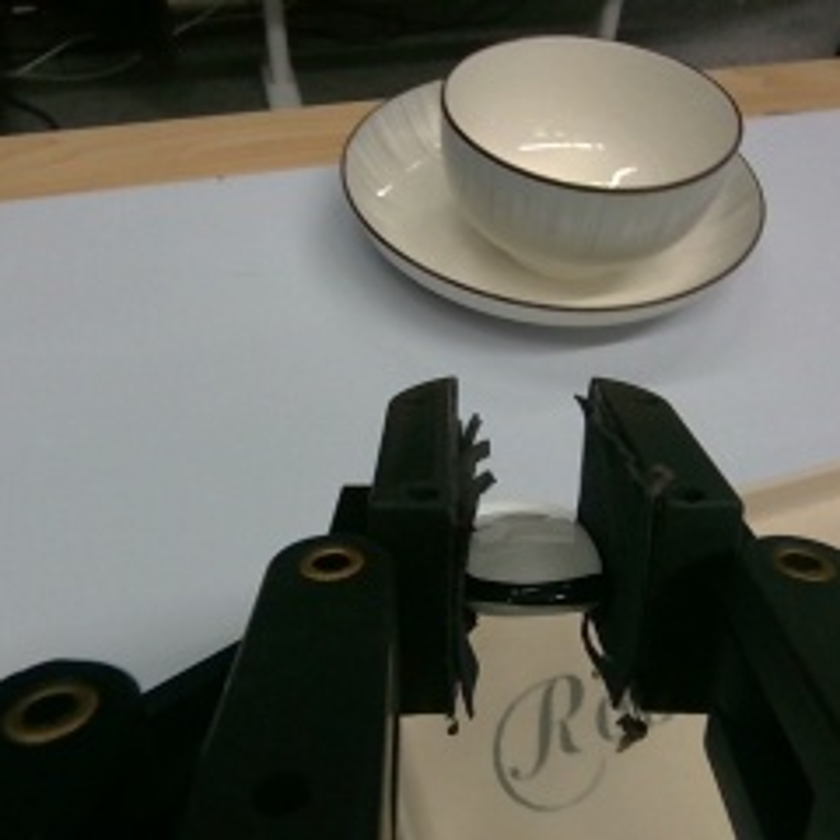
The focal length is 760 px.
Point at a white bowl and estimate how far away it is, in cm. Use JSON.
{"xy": [589, 127], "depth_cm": 33.2}
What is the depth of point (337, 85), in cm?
173.2
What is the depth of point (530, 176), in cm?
25.2
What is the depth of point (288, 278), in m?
0.323
